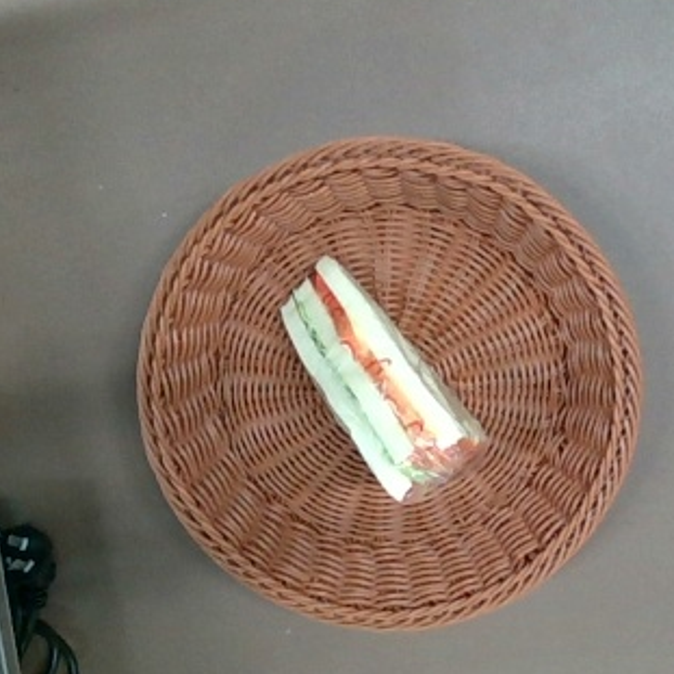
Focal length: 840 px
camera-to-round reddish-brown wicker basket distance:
51.6 cm.
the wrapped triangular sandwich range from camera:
46.1 cm.
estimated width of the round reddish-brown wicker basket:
29.2 cm.
